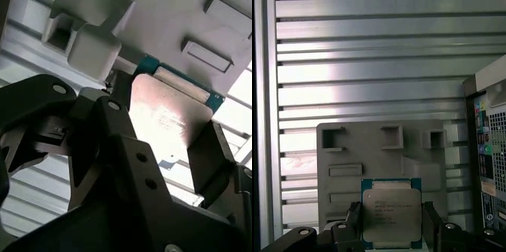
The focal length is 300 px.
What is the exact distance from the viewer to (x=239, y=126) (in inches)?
14.98

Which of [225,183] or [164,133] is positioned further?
[164,133]

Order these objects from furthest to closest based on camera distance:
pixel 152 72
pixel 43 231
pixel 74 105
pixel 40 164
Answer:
pixel 40 164 → pixel 152 72 → pixel 74 105 → pixel 43 231

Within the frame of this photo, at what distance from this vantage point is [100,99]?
0.373 feet

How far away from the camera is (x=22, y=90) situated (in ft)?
0.330

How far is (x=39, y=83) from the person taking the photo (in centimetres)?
10.8

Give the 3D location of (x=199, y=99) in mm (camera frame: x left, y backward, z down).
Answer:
(-36, -145, -13)

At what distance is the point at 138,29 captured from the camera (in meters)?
0.325

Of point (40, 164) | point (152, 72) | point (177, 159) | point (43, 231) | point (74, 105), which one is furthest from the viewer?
point (40, 164)

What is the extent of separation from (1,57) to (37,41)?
0.053 metres

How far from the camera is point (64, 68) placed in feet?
1.212

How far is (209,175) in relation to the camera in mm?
135

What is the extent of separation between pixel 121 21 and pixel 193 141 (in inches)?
5.91

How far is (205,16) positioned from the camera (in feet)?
1.015

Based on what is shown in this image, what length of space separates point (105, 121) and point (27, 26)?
0.946ft

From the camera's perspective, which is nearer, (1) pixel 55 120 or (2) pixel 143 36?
(1) pixel 55 120

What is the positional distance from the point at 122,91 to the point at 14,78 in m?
0.291

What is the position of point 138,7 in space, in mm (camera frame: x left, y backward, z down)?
(-13, -314, -124)

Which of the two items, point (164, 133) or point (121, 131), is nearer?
point (121, 131)

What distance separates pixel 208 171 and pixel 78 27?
0.228 metres

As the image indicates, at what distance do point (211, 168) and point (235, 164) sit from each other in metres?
0.013

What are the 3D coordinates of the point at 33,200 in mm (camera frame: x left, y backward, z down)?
(150, -497, 122)

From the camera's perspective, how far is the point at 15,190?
0.490m
